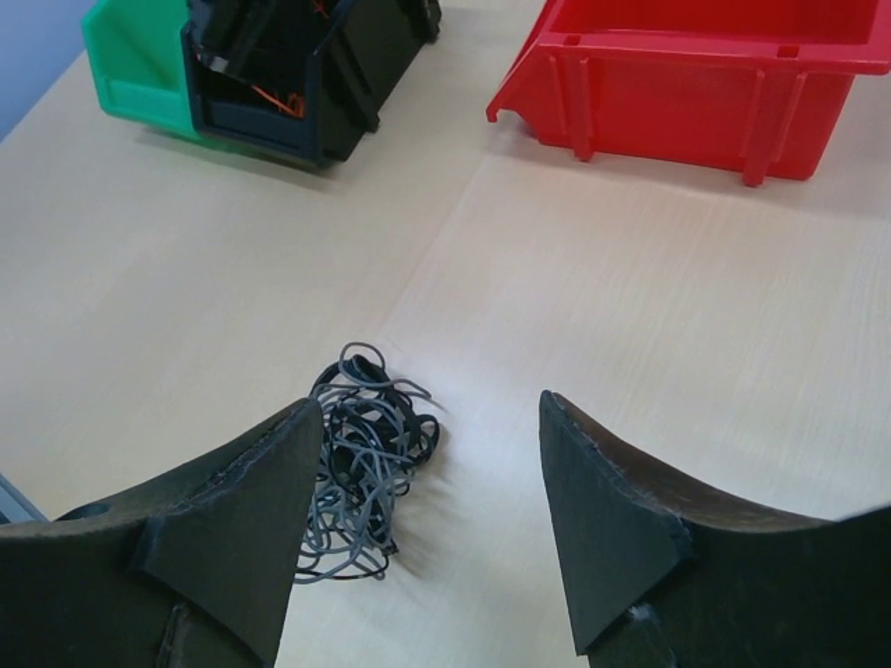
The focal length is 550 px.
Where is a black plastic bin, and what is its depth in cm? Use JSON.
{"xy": [348, 73], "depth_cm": 34.1}
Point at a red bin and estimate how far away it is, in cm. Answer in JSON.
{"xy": [728, 84], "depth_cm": 23.5}
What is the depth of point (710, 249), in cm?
27.1
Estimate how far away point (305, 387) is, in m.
0.308
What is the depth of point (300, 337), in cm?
32.4
